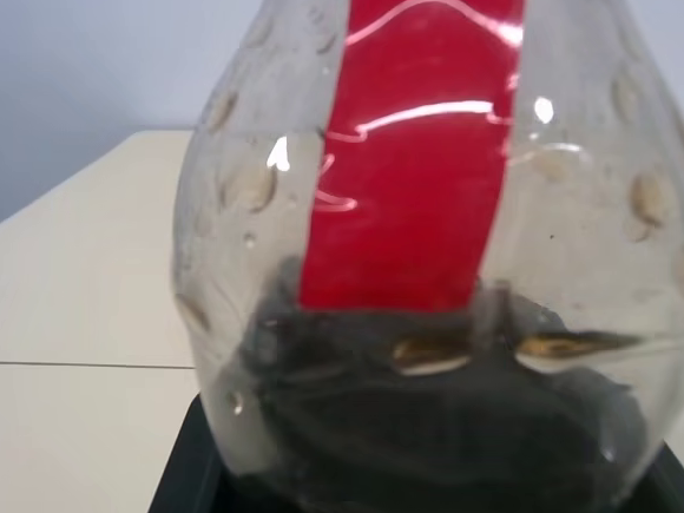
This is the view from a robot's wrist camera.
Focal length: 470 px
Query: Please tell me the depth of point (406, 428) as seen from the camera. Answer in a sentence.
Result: The estimated depth of point (406, 428) from the camera is 7.0 cm.
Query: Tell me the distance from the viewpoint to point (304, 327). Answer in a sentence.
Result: Measured from the camera, point (304, 327) is 15.3 cm away.
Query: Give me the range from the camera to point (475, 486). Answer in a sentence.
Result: The distance from the camera to point (475, 486) is 6.3 cm.
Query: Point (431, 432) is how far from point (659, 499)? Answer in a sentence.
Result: Point (431, 432) lies at a distance from point (659, 499) of about 3.1 cm.
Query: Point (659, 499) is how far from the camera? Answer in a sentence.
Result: Point (659, 499) sits 6.0 cm from the camera.
